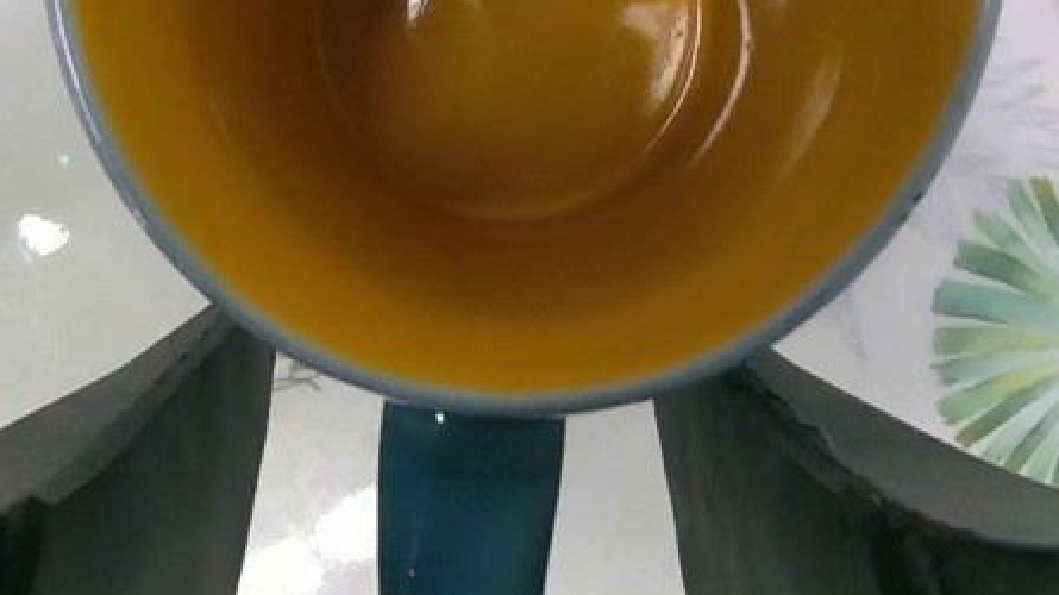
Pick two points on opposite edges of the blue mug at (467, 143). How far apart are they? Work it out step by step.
Actual size ≈ 7.4 cm
Edge pixels: (94, 143), (948, 143)
Size in pixels = 948 − 94 = 854 px
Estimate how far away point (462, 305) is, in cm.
11.4
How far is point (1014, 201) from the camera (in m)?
0.204
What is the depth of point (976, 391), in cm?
20.8
